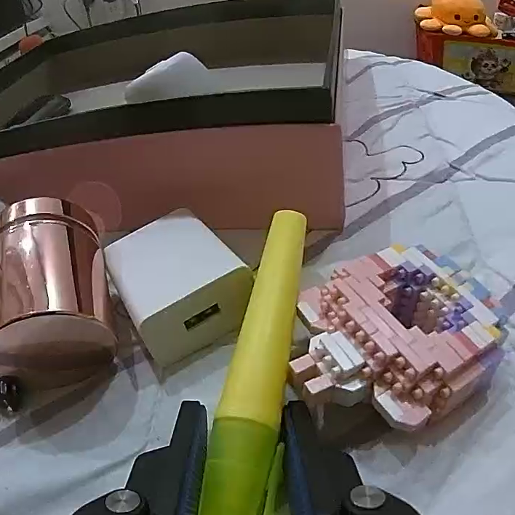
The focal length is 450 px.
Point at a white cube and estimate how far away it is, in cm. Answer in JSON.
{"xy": [182, 283], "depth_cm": 13.2}
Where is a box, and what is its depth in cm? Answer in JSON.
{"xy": [505, 66], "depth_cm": 85.8}
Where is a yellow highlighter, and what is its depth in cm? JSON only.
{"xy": [242, 470], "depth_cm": 9.6}
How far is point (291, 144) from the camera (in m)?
0.149
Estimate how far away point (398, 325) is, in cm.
10.7
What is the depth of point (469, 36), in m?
0.823
